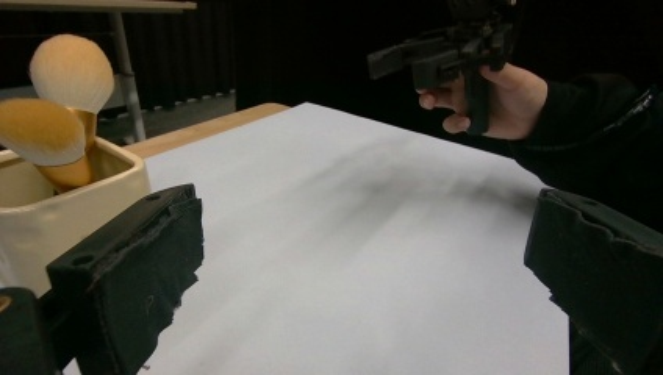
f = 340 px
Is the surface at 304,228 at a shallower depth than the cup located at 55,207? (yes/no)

No

